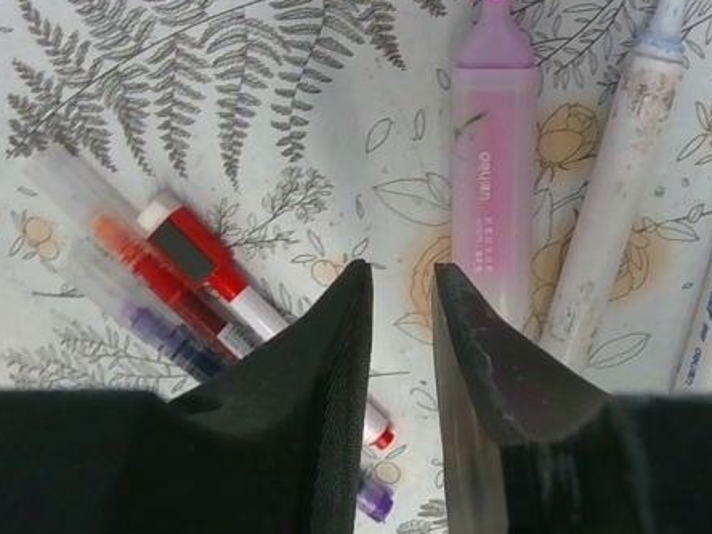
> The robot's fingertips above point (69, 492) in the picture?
Yes.
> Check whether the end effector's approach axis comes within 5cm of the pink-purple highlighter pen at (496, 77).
Yes.
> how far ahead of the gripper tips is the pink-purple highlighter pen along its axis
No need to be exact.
6cm.
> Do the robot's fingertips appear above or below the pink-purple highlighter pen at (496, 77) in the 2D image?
Below.
